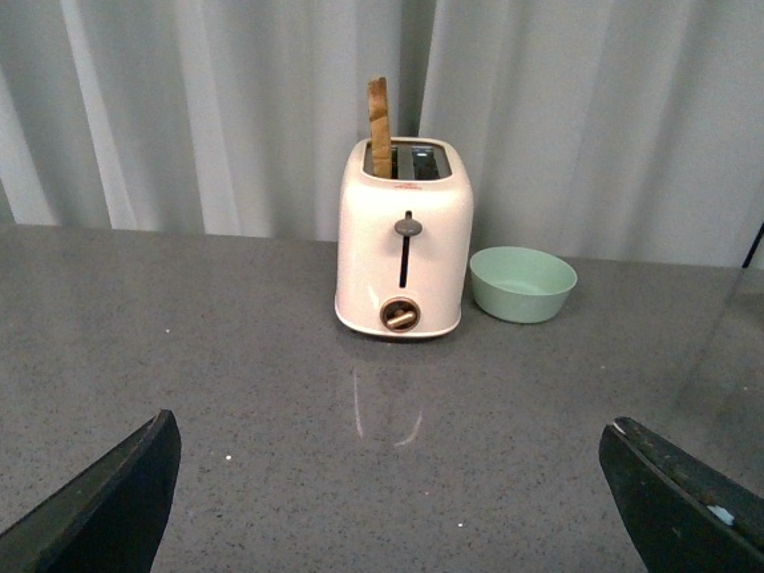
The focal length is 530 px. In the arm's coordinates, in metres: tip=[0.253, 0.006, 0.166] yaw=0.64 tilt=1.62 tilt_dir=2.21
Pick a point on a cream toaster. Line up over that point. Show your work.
Cream toaster: pixel (403, 241)
Going straight down, the gripper lands: below the image
Error right in the image ~ 0.052 m
Error up in the image ~ 0.380 m
Image right, in the arm's axes = (cos(yaw), sin(yaw)) = (cos(0.64), sin(0.64)) = (0.802, 0.597)
Image up, in the arm's axes = (-sin(yaw), cos(yaw)) = (-0.597, 0.802)
Move = error right * image right + error up * image up = 0.052 * (0.802, 0.597) + 0.380 * (-0.597, 0.802) = (-0.185, 0.336) m
Target = tip + move = (0.253, 0.006) + (-0.185, 0.336) = (0.068, 0.342) m
Length of the move = sqrt((-0.185)**2 + 0.336**2) = 0.384 m
Lined up already (within 0.02 m)? 0.384 >= 0.02, so no
